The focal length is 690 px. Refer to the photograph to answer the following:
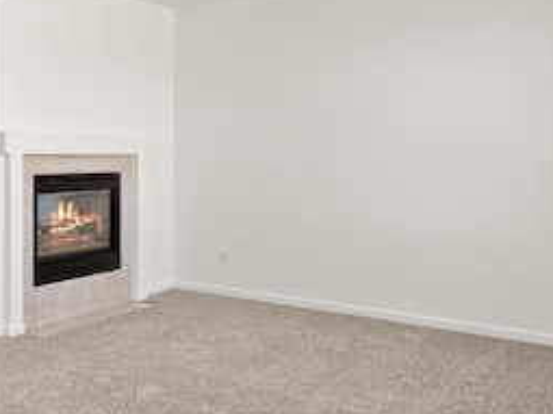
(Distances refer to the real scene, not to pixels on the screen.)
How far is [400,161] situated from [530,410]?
214 centimetres

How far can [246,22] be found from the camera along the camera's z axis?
5.86 m

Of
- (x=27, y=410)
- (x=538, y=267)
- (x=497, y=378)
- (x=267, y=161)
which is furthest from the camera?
(x=267, y=161)

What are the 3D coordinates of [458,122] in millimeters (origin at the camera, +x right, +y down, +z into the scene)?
(1245, -611, 5108)

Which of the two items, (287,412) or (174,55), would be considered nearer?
(287,412)

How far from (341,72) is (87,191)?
2229 mm

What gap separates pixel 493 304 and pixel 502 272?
9.2 inches

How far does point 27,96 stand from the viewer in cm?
470

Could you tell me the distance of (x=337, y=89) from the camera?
5.52 meters

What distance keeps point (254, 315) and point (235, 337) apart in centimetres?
67

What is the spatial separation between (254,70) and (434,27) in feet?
4.95

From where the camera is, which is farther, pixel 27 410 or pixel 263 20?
pixel 263 20

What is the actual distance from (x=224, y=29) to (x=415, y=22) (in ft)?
5.48

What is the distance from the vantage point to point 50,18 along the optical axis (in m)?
4.87

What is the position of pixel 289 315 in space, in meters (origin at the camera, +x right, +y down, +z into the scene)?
(0.07, 0.82, 5.47)

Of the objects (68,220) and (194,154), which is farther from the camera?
(194,154)

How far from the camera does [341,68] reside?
550cm

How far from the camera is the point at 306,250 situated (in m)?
5.74

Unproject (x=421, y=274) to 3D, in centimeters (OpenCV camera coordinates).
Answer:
(101, 47, 530)

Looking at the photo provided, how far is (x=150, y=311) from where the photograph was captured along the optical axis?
5.44 meters

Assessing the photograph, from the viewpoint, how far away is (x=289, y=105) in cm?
573

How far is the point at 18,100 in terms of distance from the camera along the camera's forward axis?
4626mm

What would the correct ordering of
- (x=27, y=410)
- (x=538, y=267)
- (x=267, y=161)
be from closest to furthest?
(x=27, y=410) < (x=538, y=267) < (x=267, y=161)
